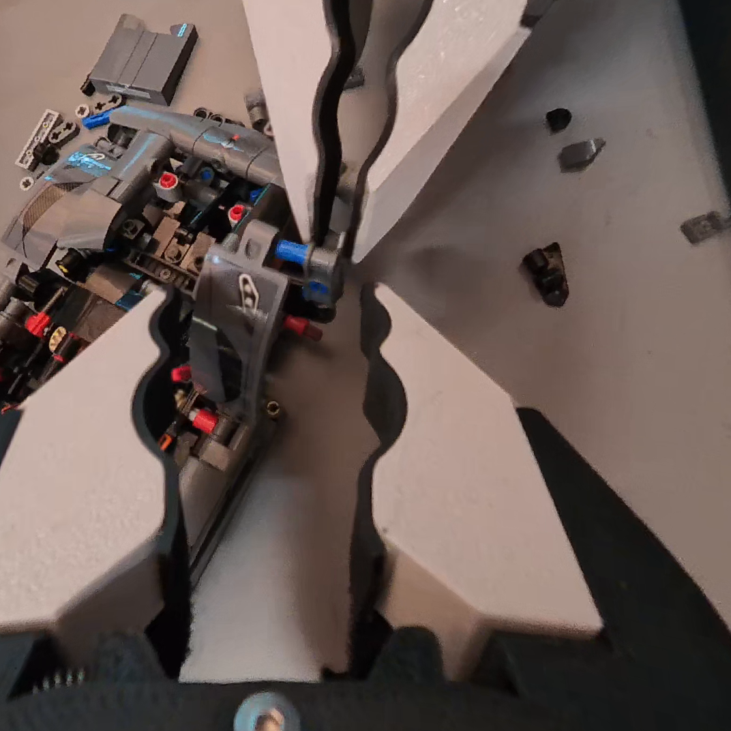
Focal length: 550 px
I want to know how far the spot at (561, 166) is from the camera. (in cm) 23.3 cm
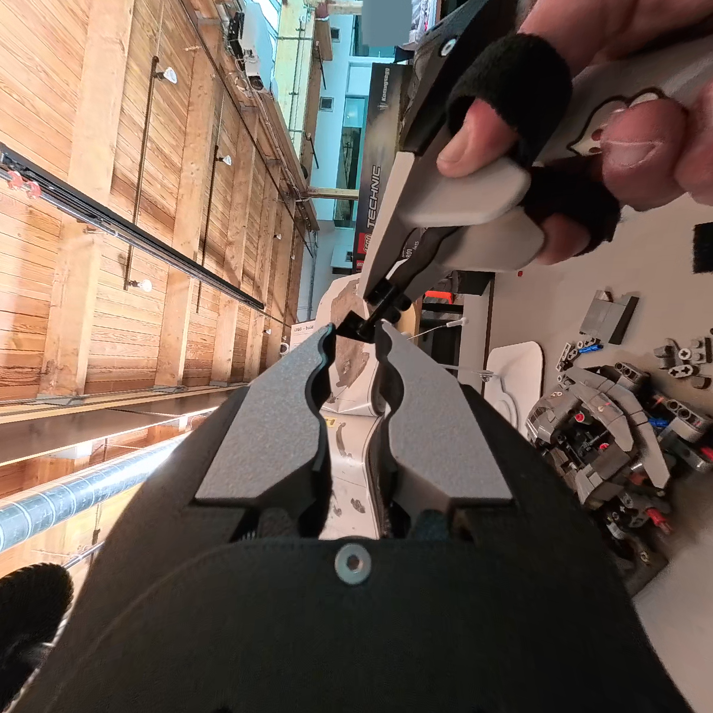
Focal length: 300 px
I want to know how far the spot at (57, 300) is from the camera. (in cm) 234.0 cm
